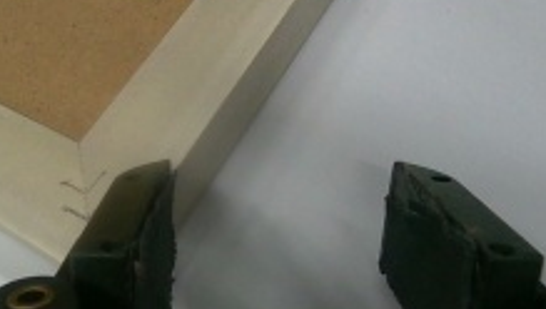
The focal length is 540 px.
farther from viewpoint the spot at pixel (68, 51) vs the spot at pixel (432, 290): spot at pixel (68, 51)
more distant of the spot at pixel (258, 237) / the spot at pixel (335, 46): spot at pixel (335, 46)
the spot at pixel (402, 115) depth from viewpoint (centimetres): 13
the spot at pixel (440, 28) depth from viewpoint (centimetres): 15
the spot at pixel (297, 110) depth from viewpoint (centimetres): 14
